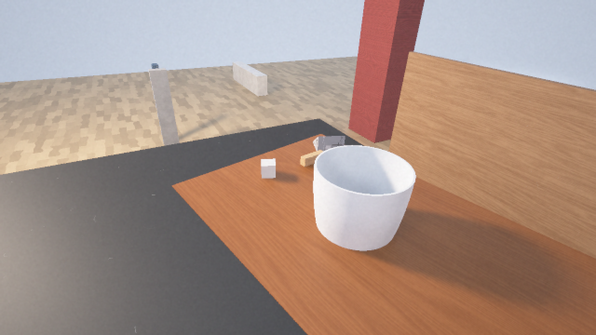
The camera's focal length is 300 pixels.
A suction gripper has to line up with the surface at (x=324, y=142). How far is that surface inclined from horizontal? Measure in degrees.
90
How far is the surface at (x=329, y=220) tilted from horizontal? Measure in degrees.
84
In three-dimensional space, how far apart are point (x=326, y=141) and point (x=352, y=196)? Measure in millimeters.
298
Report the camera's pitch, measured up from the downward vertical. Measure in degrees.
60
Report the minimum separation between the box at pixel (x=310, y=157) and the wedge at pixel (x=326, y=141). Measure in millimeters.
20
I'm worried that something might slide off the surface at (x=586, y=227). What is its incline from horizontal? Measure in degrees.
90
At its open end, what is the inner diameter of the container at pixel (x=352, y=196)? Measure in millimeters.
130
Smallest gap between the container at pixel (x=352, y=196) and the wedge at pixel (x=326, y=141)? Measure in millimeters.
164
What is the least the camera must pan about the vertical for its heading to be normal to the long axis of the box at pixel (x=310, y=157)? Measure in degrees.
37
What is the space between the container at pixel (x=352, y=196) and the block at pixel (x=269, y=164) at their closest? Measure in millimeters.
112
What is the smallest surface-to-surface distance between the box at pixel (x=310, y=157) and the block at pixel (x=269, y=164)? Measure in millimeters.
56
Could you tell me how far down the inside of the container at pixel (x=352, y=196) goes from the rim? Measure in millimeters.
94
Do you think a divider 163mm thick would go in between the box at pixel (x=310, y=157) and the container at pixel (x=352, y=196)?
No.
